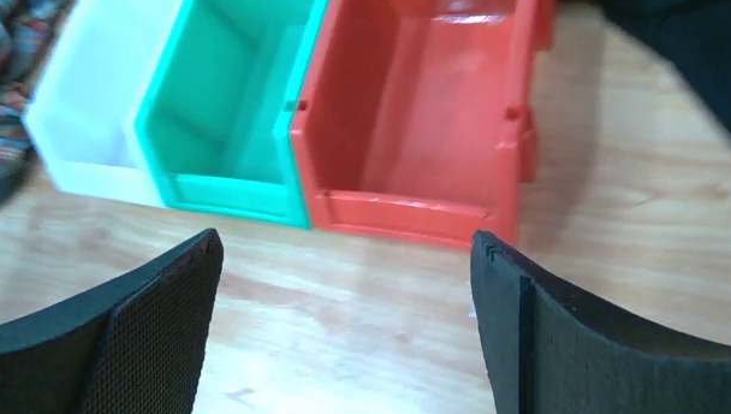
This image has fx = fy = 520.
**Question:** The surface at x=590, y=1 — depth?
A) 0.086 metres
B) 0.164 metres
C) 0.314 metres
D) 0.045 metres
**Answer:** C)

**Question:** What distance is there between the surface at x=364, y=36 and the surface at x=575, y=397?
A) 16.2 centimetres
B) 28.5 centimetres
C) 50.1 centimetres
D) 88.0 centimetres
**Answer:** B)

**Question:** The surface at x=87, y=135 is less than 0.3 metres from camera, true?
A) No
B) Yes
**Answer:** A)

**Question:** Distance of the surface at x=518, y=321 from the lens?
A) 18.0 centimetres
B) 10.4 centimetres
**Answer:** B)

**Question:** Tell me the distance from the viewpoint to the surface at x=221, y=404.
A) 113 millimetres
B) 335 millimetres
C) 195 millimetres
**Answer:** B)

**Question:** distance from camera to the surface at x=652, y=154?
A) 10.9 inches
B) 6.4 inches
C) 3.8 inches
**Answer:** A)

